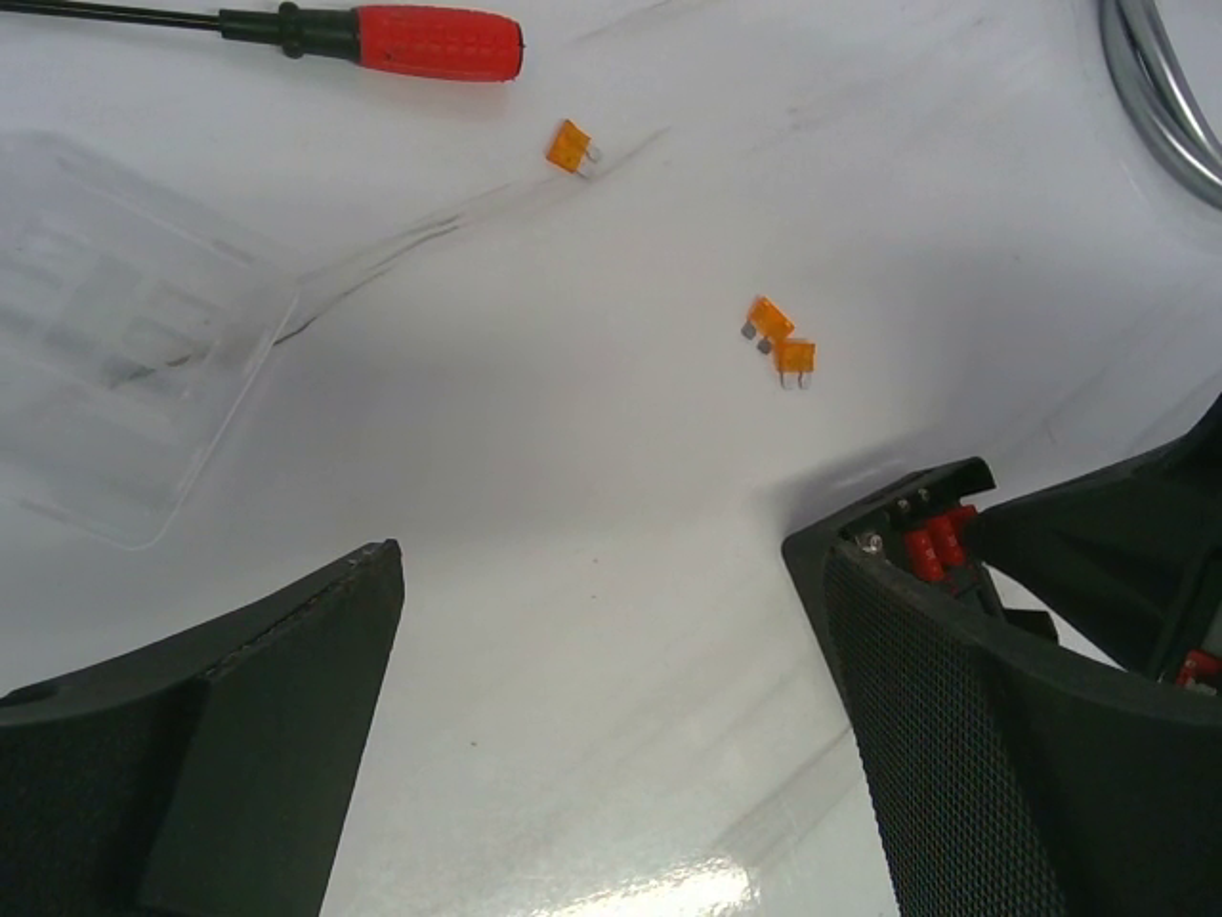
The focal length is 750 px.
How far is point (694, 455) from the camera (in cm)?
28.5
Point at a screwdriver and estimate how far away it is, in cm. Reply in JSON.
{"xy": [434, 42], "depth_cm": 25.4}
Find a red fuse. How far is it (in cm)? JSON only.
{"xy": [944, 535], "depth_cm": 28.2}
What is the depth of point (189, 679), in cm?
7.9
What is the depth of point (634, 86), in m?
0.307
